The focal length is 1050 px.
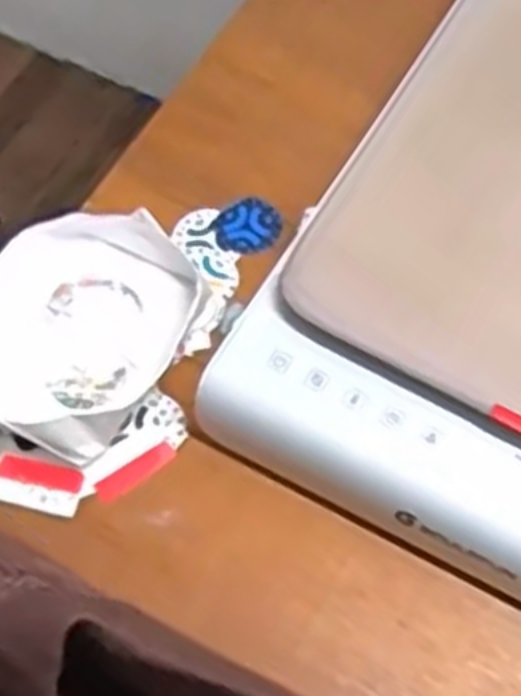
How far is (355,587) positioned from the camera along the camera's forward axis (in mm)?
762

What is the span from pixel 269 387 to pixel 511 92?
0.288 meters

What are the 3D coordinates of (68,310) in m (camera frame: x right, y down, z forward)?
(-0.150, -0.029, 0.860)

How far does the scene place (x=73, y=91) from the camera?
2018mm

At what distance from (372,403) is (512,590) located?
163 millimetres

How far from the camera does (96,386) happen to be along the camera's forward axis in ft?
2.738

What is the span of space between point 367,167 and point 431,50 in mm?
133

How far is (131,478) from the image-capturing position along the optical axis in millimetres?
805

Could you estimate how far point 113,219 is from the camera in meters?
0.865

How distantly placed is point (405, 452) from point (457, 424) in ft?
0.137

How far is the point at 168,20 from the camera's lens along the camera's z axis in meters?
2.027

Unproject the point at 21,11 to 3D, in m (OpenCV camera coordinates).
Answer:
(-0.435, -0.621, 2.054)

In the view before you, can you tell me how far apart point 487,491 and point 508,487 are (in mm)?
15

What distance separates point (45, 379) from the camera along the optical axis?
82.6 cm

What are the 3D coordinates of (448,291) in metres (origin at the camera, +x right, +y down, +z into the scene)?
(0.135, -0.041, 0.747)

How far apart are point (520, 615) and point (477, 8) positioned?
0.472 m

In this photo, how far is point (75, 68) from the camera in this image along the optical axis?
6.617 feet

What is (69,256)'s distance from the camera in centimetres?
86.9
